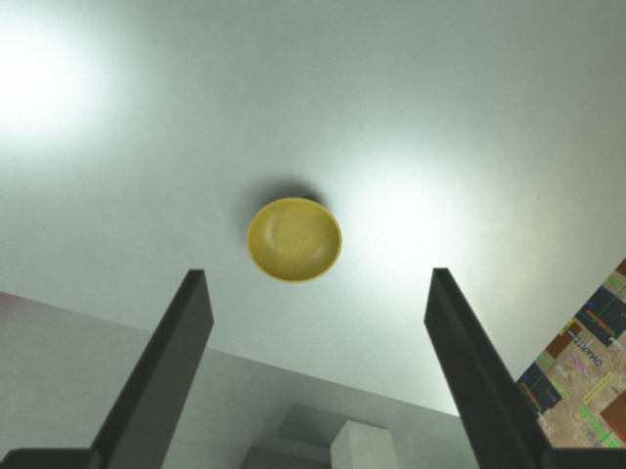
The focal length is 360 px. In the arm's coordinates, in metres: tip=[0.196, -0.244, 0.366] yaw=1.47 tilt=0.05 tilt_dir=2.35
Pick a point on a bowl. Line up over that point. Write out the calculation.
Bowl: pixel (293, 240)
Where the gripper would land: (308, 136)
Gap right in the picture ≈ -0.018 m
Gap up in the picture ≈ -0.118 m
Picture right, in the arm's axes = (cos(yaw), sin(yaw)) = (cos(1.47), sin(1.47)) = (0.101, 0.995)
Picture up, in the arm's axes = (-sin(yaw), cos(yaw)) = (-0.995, 0.101)
Move = gap right × picture right + gap up × picture up = -0.018 × (0.101, 0.995) + (-0.118) × (-0.995, 0.101) = (0.116, -0.030) m
New position = tip + move = (0.196, -0.244) + (0.116, -0.030) = (0.312, -0.274) m
Distance to move = √(0.116² + (-0.030)²) = 0.120 m
Lined up already (within 0.02 m)? 0.120 ≥ 0.02, so no
